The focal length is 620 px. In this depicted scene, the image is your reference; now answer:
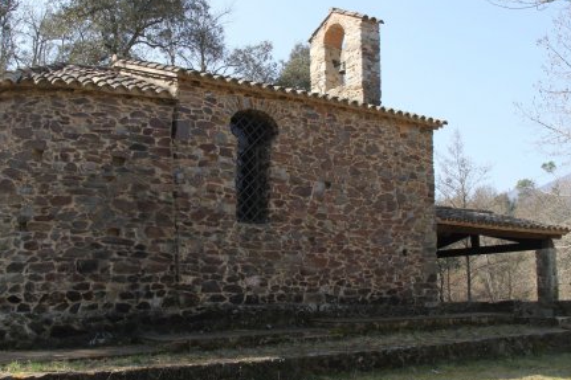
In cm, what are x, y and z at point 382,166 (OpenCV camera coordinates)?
(204, -50, 1324)

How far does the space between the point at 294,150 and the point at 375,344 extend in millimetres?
4145

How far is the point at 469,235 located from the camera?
17.1 meters

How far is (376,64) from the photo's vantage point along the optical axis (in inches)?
587

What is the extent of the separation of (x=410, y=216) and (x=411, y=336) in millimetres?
3714

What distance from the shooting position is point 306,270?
1175cm

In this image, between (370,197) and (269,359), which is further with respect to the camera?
(370,197)

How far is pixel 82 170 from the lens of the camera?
9.60 meters

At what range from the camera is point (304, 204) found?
38.9 ft

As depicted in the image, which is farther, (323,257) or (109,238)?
(323,257)

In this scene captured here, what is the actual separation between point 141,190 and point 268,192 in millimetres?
2506

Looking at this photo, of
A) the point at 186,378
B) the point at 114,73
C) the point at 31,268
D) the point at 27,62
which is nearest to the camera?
the point at 186,378

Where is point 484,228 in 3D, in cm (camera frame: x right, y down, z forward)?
(480, 93, 1529)

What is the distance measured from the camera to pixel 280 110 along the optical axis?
11740 millimetres

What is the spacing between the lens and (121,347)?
8.64 metres

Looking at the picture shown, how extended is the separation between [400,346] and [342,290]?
10.4 feet

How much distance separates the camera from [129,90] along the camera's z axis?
992 cm

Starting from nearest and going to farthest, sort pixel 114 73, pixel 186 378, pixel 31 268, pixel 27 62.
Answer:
pixel 186 378 → pixel 31 268 → pixel 114 73 → pixel 27 62

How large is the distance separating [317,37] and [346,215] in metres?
5.33

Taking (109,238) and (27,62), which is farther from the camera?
(27,62)

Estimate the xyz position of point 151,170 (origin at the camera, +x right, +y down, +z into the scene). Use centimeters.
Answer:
(-220, -33, 1013)

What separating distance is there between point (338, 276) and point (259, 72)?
1675 centimetres

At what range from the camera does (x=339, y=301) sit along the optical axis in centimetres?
1214
